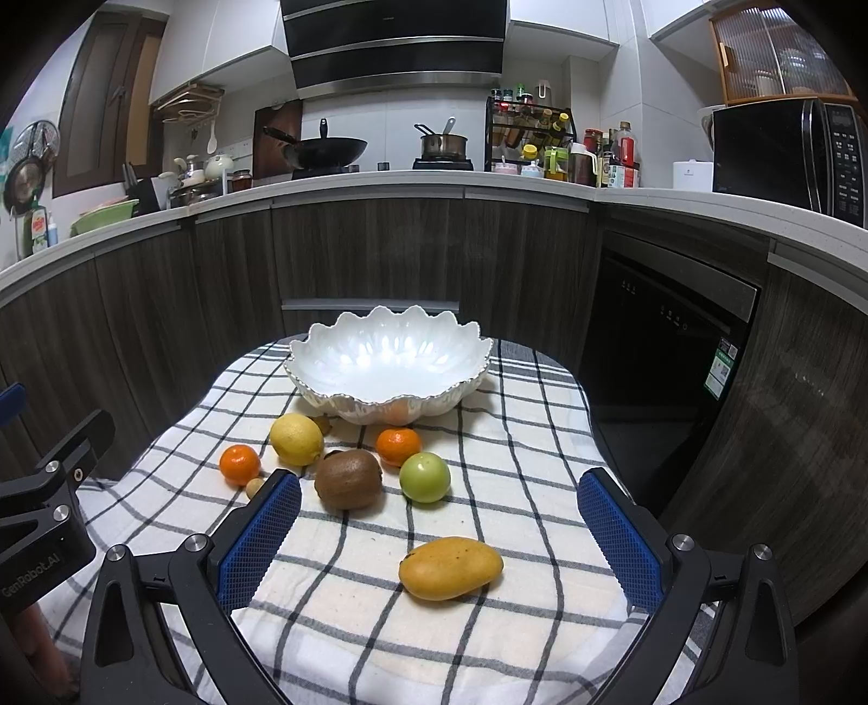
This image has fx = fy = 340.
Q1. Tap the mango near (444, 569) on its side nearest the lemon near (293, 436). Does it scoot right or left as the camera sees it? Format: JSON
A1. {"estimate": "right"}

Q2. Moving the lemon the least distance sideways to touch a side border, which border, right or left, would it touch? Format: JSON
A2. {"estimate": "left"}

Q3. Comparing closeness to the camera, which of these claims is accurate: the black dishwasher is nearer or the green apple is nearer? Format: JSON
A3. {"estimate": "the green apple is nearer"}

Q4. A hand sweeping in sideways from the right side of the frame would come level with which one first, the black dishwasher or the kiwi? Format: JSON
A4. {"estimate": "the black dishwasher"}

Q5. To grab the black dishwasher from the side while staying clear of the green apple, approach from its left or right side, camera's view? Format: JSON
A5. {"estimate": "right"}

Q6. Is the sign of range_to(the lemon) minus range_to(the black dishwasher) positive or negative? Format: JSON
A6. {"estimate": "negative"}

